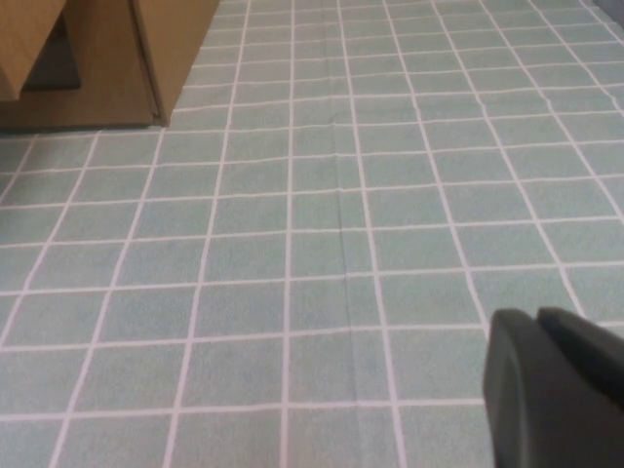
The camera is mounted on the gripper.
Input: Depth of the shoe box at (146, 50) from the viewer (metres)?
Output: Approx. 0.41 metres.
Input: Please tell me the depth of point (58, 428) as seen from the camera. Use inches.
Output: Approx. 10 inches.
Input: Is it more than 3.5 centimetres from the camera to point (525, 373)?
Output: Yes.
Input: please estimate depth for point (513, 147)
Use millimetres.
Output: Approx. 394 millimetres.
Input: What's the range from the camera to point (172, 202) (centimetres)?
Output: Approx. 37 centimetres.
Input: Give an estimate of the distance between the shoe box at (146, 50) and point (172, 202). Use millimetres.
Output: Approx. 117 millimetres.
